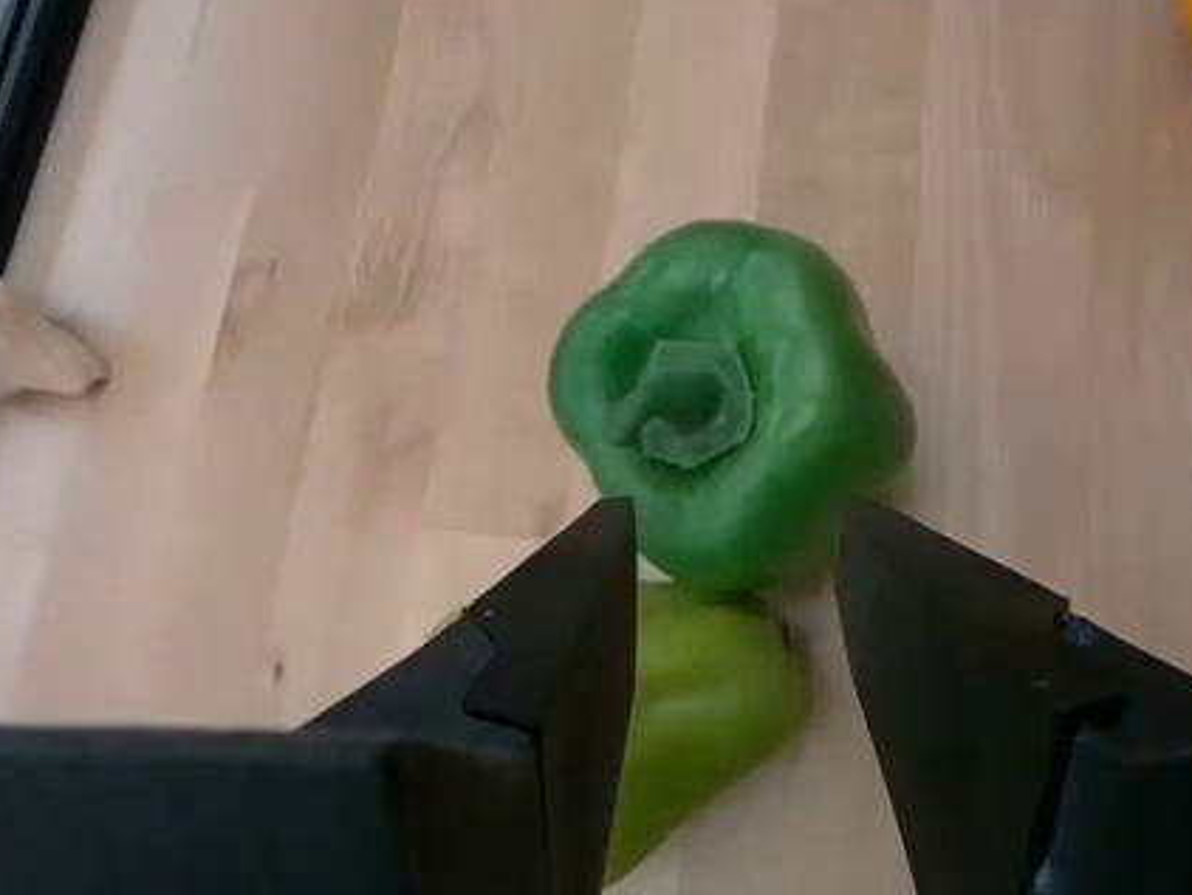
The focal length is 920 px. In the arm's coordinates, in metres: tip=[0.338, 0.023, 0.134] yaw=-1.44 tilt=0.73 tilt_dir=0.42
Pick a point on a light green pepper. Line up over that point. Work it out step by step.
Light green pepper: pixel (704, 698)
Where the gripper would land: (831, 643)
Gap right in the picture ≈ -0.026 m
Gap up in the picture ≈ -0.014 m
Picture right, in the arm's axes = (cos(yaw), sin(yaw)) = (cos(-1.44), sin(-1.44)) = (0.130, -0.991)
Picture up, in the arm's axes = (-sin(yaw), cos(yaw)) = (0.991, 0.130)
Move = gap right · picture right + gap up · picture up = -0.026 · (0.130, -0.991) + (-0.014) · (0.991, 0.130) = (-0.017, 0.024) m
Target = tip + move = (0.338, 0.023) + (-0.017, 0.024) = (0.321, 0.047) m
Length of the move = √((-0.017)² + 0.024²) = 0.029 m
Lined up already (within 0.02 m)? 0.029 ≥ 0.02, so no
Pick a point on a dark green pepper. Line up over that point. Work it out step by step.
Dark green pepper: pixel (727, 402)
Where the gripper would land: (831, 643)
Gap right in the picture ≈ -0.012 m
Gap up in the picture ≈ 0.042 m
Picture right, in the arm's axes = (cos(yaw), sin(yaw)) = (cos(-1.44), sin(-1.44)) = (0.130, -0.991)
Picture up, in the arm's axes = (-sin(yaw), cos(yaw)) = (0.991, 0.130)
Move = gap right · picture right + gap up · picture up = -0.012 · (0.130, -0.991) + 0.042 · (0.991, 0.130) = (0.040, 0.017) m
Target = tip + move = (0.338, 0.023) + (0.040, 0.017) = (0.378, 0.040) m
Length of the move = √(0.040² + 0.017²) = 0.043 m
Lined up already (within 0.02 m)? 0.043 ≥ 0.02, so no
